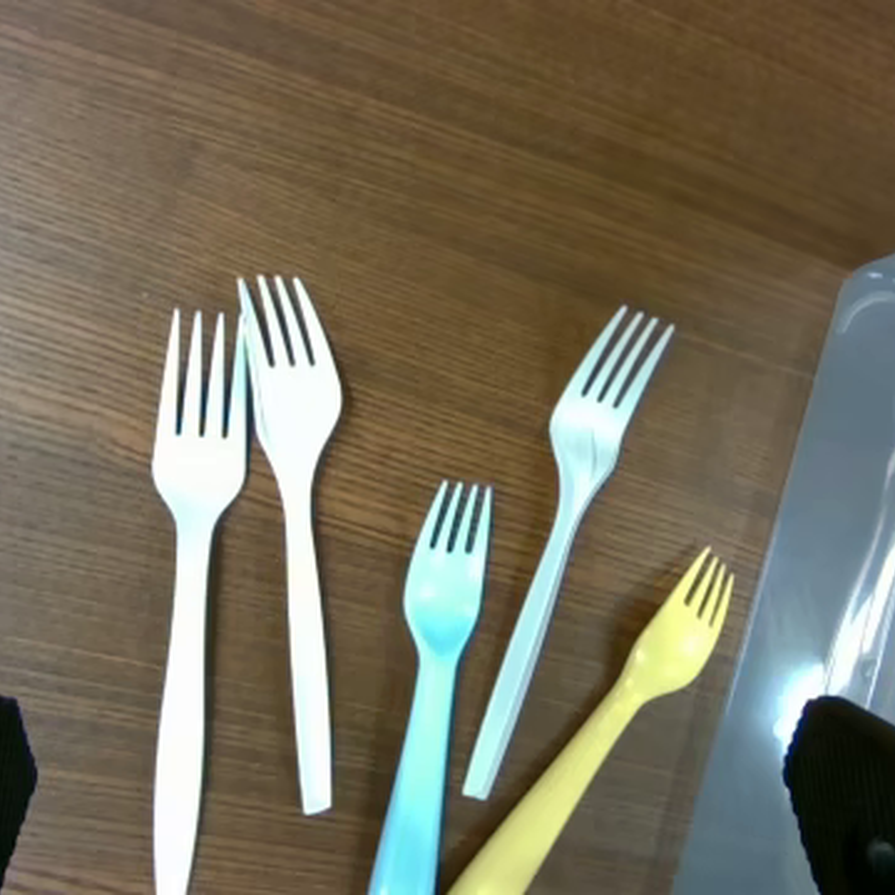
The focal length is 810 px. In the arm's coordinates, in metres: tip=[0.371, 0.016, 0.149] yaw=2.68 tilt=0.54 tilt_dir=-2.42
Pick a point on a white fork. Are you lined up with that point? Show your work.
White fork: pixel (202, 448)
Going straight down, the gripper lands at: (297, 577)
Offset right in the picture ≈ -0.029 m
Offset up in the picture ≈ 0.039 m
Picture right, in the arm's axes = (cos(yaw), sin(yaw)) = (cos(2.68), sin(2.68)) = (-0.895, 0.445)
Picture up, in the arm's axes = (-sin(yaw), cos(yaw)) = (-0.445, -0.895)
Move = offset right × picture right + offset up × picture up = -0.029 × (-0.895, 0.445) + 0.039 × (-0.445, -0.895) = (0.009, -0.048) m
New position = tip + move = (0.371, 0.016) + (0.009, -0.048) = (0.380, -0.032) m
Length of the move = √(0.009² + (-0.048)²) = 0.049 m
Lined up (within 0.02 m)? 0.049 ≥ 0.02, so no
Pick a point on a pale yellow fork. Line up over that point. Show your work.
Pale yellow fork: pixel (672, 650)
Going straight down, the gripper lands at: (297, 577)
Offset right in the picture ≈ 0.126 m
Offset up in the picture ≈ -0.026 m
Picture right, in the arm's axes = (cos(yaw), sin(yaw)) = (cos(2.68), sin(2.68)) = (-0.895, 0.445)
Picture up, in the arm's axes = (-sin(yaw), cos(yaw)) = (-0.445, -0.895)
Move = offset right × picture right + offset up × picture up = 0.126 × (-0.895, 0.445) + (-0.026) × (-0.445, -0.895) = (-0.101, 0.079) m
New position = tip + move = (0.371, 0.016) + (-0.101, 0.079) = (0.270, 0.095) m
Length of the move = √((-0.101)² + 0.079²) = 0.128 m
Lined up before the move (within 0.02 m)? 0.128 ≥ 0.02, so no
